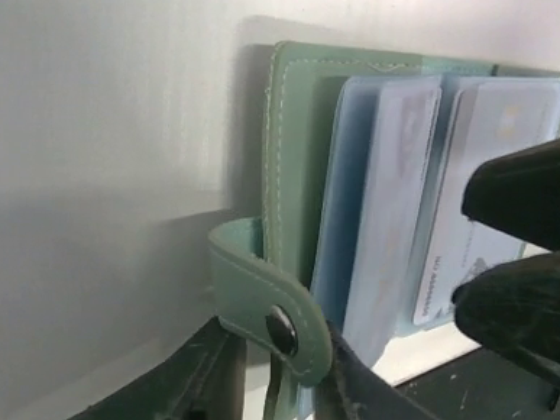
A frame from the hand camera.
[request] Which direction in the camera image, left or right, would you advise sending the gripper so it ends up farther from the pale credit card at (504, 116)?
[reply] left
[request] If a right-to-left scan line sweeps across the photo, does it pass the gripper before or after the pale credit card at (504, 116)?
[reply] after
